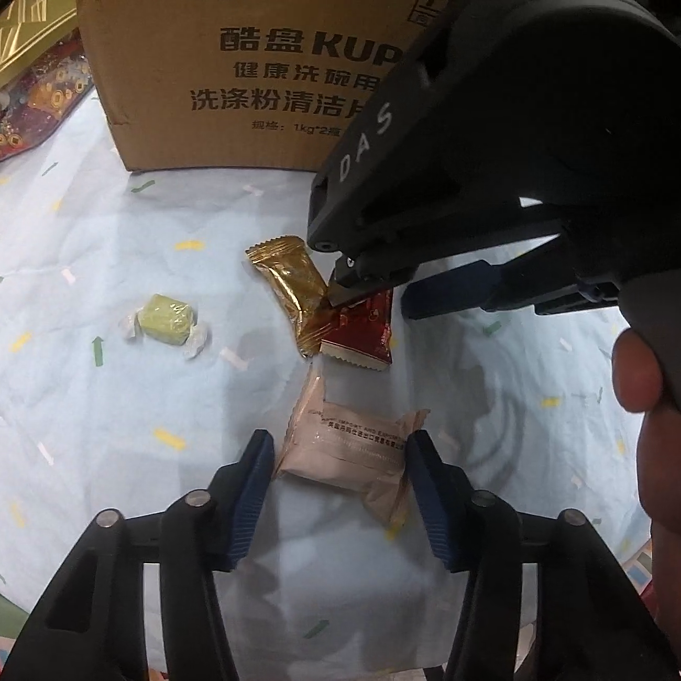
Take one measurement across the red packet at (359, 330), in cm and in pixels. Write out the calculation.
Real size ≈ 2.7 cm
Opposite edges: (330, 330), (391, 330)
Apparent size = 391 − 330 = 61 px
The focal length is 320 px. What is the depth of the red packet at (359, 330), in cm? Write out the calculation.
Depth = focal length × real size / apparent size = 320 × 2.7 / 61 = 14.2 cm
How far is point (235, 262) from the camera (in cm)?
14.8
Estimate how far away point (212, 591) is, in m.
0.05
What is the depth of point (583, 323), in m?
0.19
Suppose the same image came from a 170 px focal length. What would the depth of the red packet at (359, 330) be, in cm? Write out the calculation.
Depth = focal length × real size / apparent size = 170 × 2.7 / 61 = 7.5 cm
